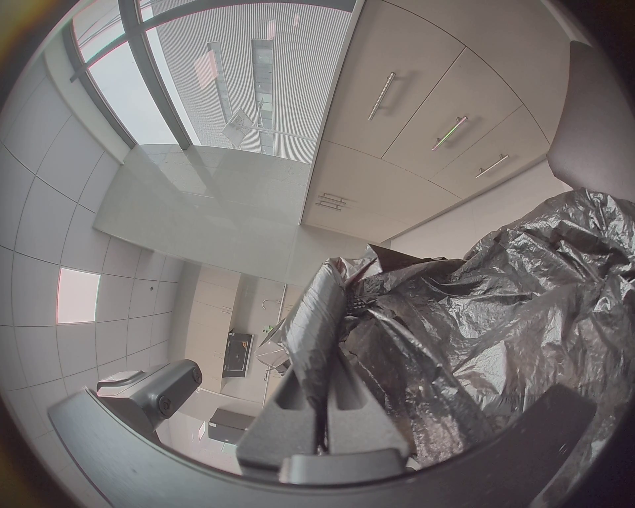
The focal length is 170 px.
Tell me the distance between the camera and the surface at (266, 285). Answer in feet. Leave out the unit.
9
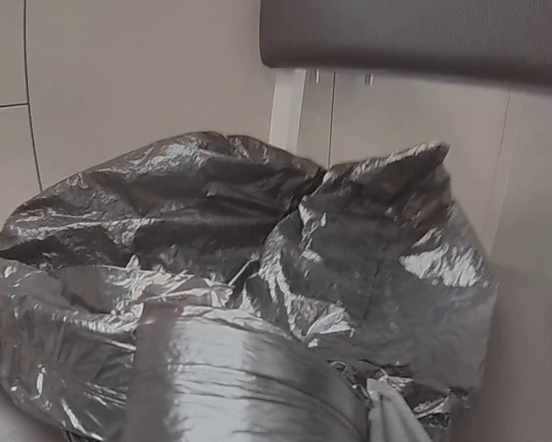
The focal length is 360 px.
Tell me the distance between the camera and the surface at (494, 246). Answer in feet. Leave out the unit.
2
